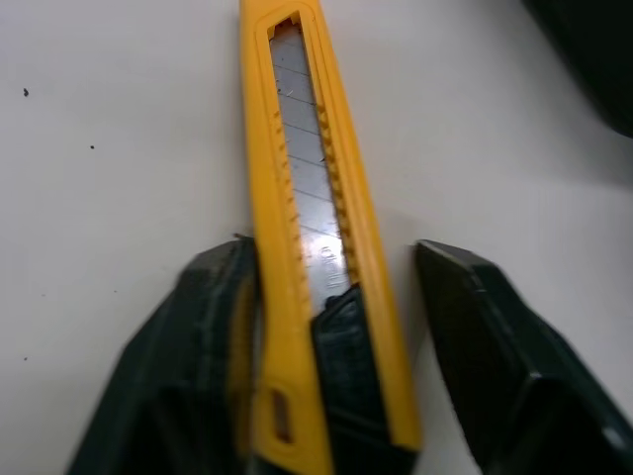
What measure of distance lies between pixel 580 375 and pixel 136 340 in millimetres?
72

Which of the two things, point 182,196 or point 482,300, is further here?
point 182,196

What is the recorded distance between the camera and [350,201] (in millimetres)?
97

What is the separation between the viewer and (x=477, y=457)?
0.07 meters

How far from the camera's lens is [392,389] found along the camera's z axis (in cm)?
7.6

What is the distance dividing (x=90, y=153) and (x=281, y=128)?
63 mm

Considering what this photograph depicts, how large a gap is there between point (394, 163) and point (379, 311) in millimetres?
44

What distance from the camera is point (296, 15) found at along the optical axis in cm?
11.6

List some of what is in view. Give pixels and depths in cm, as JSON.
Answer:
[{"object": "knife", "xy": [296, 197], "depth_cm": 9.7}]

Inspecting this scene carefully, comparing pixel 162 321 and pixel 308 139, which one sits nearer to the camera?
pixel 162 321

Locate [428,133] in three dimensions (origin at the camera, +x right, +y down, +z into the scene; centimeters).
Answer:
(3.3, -3.0, 11.3)

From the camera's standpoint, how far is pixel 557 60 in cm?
12.7

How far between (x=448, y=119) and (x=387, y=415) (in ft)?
0.28

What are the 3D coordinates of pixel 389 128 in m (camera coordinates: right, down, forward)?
(0.021, -0.031, 0.111)

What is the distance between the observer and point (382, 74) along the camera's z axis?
0.12 metres

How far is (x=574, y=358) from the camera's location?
6.2cm

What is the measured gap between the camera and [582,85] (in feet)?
0.41
